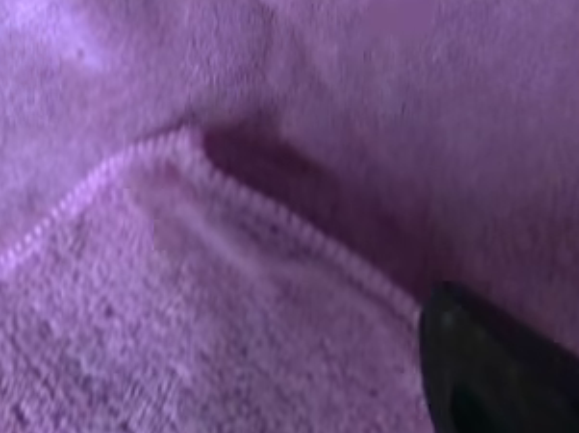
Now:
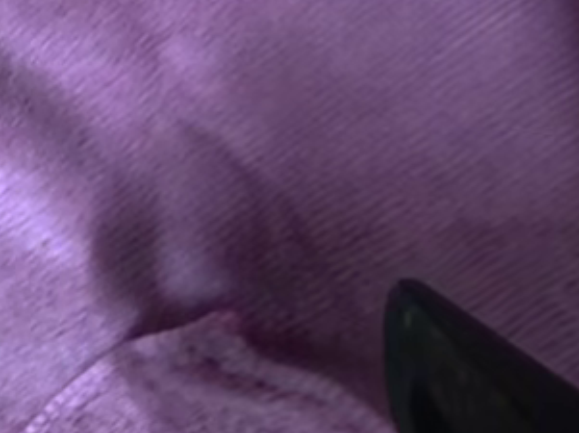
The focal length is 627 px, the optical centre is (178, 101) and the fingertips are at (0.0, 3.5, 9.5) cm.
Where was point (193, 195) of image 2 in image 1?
[214, 17]
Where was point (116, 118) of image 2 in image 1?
out of view
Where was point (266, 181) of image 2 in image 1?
[280, 13]
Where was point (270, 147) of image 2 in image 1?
out of view
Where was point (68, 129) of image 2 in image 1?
out of view
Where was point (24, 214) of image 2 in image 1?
[64, 27]
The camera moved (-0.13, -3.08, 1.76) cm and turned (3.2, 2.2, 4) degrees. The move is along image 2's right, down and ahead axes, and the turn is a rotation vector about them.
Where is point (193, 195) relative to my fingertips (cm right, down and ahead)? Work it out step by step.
Match in image 1: (214, 17)
Lens distortion: small
With the camera's turn undone = (214, 17) rotated by (-3.2, -2.2, -4) degrees = (185, 51)
Parallax in y = 51 - 195 = -144 px
Pixels from centre = 51 - 101 = -50 px
Depth = (focal length × move down - pixels from centre × move ahead) / parallax = (627 × (-3.08) - (-50) × 1.76) / (-144) = (-1931.16 - (-88)) / (-144) = -1843.16 / (-144) = 12.8 cm
Right of the camera = (x - centre x) × depth / focal length = (193 - 178) × 12.8 / 627 = 0.3 cm
Down from the camera = (y - centre y) × depth / focal length = (195 - 101) × 12.8 / 627 = 1.9 cm
Offset = (right, down, depth) - fingertips = (0.3, 1.9, 12.8) - (0.0, 3.5, 9.5) = (0.3, -1.6, 3.3) cm
Would the fingertips close on that exact spot? no
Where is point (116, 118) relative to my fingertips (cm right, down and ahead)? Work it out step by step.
Match in image 1: out of view, so can't triangulate
Estimated depth ≈ 13.3 cm
Right of the camera = (x - centre x) × depth / focal length = (116 - 178) × 13.3 / 627 = -1.3 cm
Down from the camera = (y - centre y) × depth / focal length = (118 - 101) × 13.3 / 627 = 0.4 cm
Offset = (right, down, depth) - fingertips = (-1.3, 0.4, 13.3) - (0.0, 3.5, 9.5) = (-1.3, -3.1, 3.8) cm
Would the fingertips close on that exact spot? no
